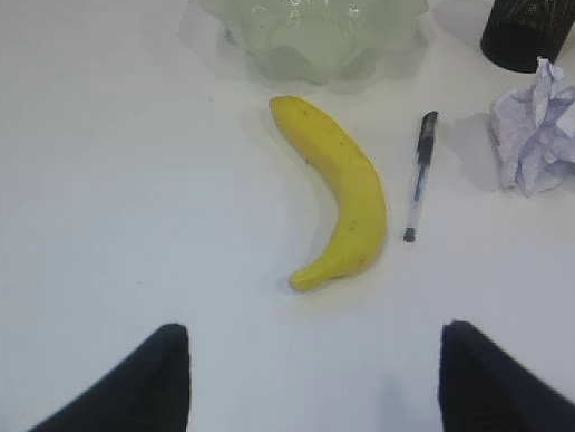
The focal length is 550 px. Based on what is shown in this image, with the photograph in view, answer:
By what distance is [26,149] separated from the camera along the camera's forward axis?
473mm

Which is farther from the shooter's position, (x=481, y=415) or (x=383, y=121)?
(x=383, y=121)

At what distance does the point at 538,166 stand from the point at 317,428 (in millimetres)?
264

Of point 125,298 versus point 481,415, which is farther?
point 125,298

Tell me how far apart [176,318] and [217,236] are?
73 millimetres

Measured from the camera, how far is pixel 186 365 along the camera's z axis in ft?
0.39

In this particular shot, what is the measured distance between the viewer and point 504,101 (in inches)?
17.63

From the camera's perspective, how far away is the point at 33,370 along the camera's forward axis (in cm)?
35.3

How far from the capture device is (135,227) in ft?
1.39

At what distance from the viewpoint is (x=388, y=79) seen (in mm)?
545

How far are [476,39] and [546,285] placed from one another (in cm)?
30.8

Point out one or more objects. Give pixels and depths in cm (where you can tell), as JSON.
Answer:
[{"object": "wavy green glass plate", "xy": [392, 11]}, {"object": "yellow banana", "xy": [344, 197], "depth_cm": 40.9}]

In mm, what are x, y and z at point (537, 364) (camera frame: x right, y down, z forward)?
(166, 99, 362)

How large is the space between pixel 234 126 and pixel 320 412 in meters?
0.27

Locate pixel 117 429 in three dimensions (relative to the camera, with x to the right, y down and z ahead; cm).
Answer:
(-2.5, 3.1, 8.1)

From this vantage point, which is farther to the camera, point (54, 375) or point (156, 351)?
point (54, 375)

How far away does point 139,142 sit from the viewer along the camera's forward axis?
0.48 metres

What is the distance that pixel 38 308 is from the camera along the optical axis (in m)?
0.38
